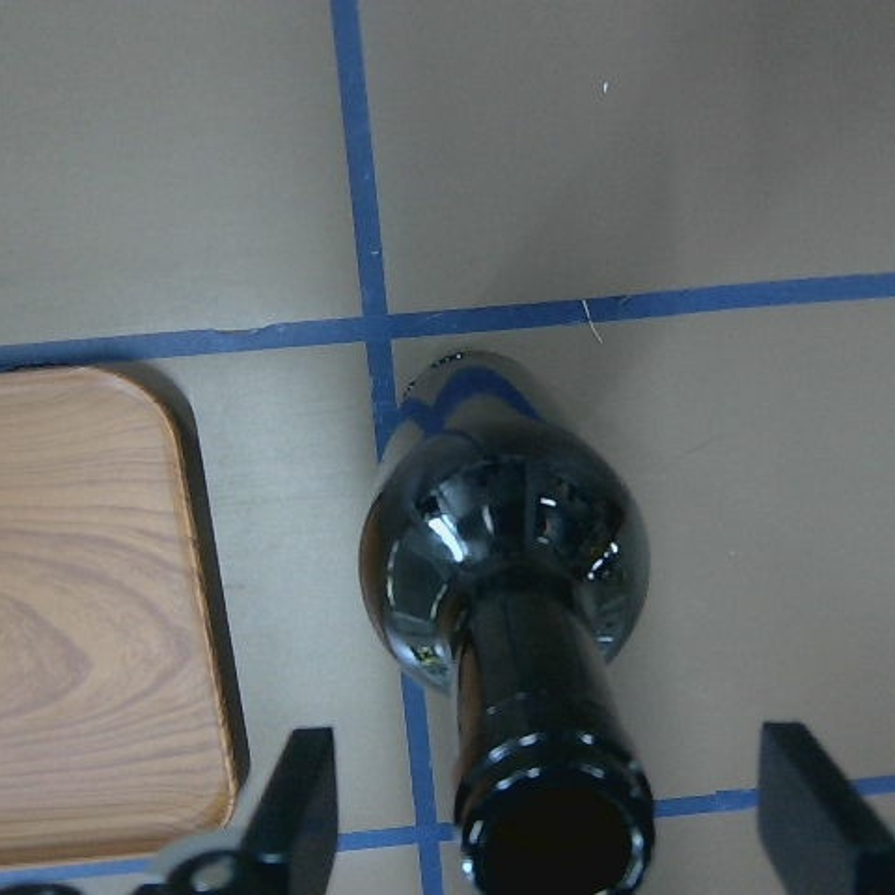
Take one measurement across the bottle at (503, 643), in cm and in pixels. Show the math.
Actual size ≈ 5.9 cm
Opposite edges: (384, 646), (627, 640)
Size in pixels = √((627 − 384)² + (646 − 640)²) = 243 px
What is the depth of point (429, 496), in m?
0.198
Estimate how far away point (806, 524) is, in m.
0.378
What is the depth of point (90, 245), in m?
0.331
